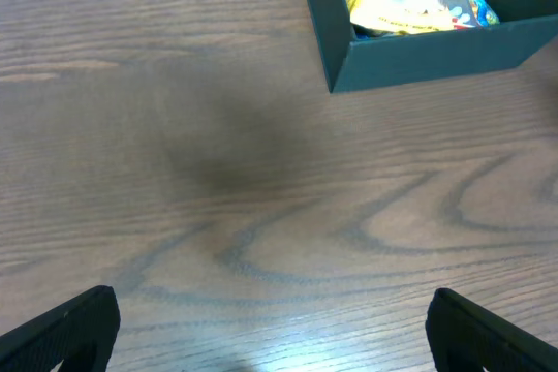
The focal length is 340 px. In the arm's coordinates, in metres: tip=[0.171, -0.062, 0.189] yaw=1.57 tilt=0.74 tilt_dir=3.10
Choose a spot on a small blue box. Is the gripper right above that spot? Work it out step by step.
Small blue box: pixel (376, 62)
Spot straight below the gripper: (260, 291)
Gap right in the picture: about 0.100 m
Gap up in the picture: about 0.196 m
Picture right, in the arm's axes = (cos(yaw), sin(yaw)) = (cos(1.57), sin(1.57)) = (0.001, 1.000)
Picture up, in the arm's axes = (-sin(yaw), cos(yaw)) = (-1.000, 0.001)
Move = gap right * picture right + gap up * picture up = 0.100 * (0.001, 1.000) + 0.196 * (-1.000, 0.001) = (-0.196, 0.100) m
Goal = tip + move = (0.171, -0.062) + (-0.196, 0.100) = (-0.025, 0.038) m
Length of the move = sqrt((-0.196)^2 + 0.100^2) = 0.220 m
Lined up (within 0.02 m)? 0.220 >= 0.02, so no
